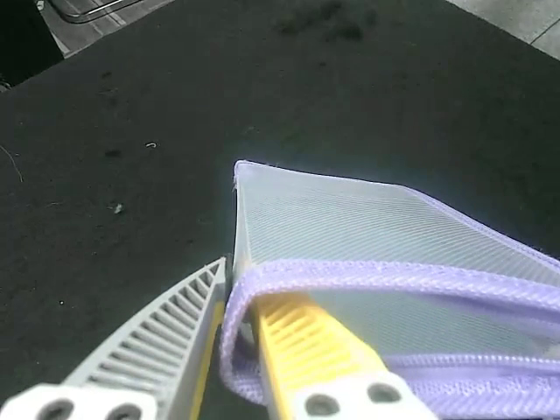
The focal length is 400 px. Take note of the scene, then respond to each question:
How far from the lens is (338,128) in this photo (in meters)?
0.34

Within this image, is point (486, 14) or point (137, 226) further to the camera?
point (486, 14)

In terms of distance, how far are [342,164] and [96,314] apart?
209mm

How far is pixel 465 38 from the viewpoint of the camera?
38.9 cm

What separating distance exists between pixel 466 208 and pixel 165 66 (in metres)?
0.29

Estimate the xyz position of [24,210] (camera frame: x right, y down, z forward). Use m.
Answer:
(-0.188, 0.004, 0.306)

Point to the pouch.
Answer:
[367, 237]

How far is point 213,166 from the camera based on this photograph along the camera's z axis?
321 millimetres

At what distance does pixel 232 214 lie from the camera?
0.979ft

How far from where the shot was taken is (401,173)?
31.3cm

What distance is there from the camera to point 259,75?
0.37 meters

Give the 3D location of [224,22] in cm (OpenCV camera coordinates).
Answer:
(-4.7, -18.8, 41.1)

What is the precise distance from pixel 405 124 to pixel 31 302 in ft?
1.03

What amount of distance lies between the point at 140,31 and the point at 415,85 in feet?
0.91

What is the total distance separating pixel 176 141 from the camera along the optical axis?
33.5 centimetres

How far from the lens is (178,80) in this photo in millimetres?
371
